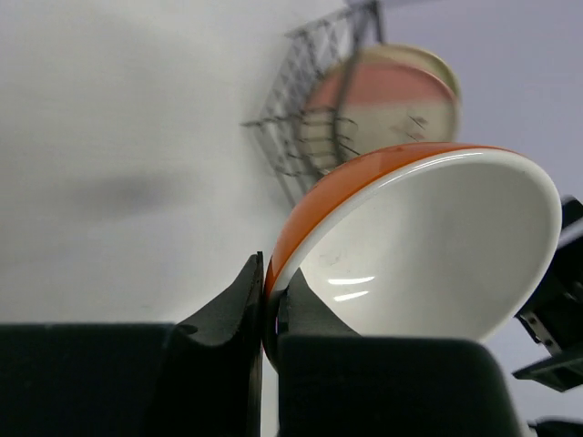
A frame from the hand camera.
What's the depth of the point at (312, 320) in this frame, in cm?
8.3 centimeters
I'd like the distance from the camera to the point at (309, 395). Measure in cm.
3.0 centimeters
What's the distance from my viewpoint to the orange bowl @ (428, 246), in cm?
16.8 centimeters
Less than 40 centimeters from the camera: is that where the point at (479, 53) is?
No
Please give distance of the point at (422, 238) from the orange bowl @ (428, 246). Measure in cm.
0.6 centimeters
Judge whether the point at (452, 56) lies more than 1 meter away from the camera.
No
